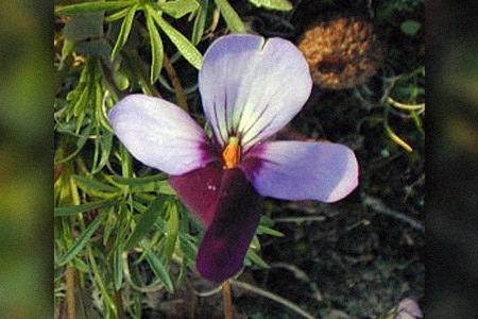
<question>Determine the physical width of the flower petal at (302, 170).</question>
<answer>0.8 cm.</answer>
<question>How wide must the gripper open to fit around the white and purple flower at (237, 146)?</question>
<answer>3.5 cm.</answer>
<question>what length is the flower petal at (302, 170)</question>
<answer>1.7 cm.</answer>
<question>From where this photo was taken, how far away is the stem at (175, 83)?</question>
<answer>21.7 cm.</answer>
